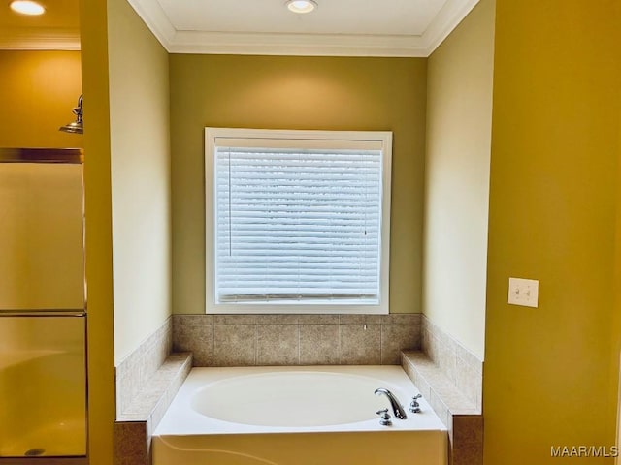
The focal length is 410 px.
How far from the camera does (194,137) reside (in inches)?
97.9

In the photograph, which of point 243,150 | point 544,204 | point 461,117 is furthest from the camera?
point 243,150

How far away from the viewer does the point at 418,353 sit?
8.32ft

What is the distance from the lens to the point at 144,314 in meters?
2.03

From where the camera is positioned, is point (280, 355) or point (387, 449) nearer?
point (387, 449)

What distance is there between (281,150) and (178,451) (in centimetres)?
168

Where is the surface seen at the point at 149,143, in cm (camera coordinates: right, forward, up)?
(-82, 211, 45)

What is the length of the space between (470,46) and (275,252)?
5.03ft

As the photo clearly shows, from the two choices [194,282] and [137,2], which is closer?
[137,2]

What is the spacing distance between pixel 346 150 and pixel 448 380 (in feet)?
4.65

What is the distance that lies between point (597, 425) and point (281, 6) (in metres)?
2.32

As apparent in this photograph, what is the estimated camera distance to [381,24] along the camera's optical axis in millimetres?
2283

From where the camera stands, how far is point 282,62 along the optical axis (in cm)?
248

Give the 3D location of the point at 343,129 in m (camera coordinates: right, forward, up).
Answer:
(0.21, 2.52, 0.63)

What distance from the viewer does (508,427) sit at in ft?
5.63

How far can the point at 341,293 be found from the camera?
260cm

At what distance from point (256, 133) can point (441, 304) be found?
4.80 ft

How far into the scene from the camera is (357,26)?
2.30m

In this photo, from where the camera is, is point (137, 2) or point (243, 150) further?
point (243, 150)

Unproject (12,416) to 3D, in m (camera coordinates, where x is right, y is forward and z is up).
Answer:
(-1.40, 1.93, -0.86)

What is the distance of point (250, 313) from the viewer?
8.36 ft

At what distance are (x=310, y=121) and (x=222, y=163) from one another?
23.5 inches

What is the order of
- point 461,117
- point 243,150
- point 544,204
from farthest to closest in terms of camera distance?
point 243,150, point 461,117, point 544,204
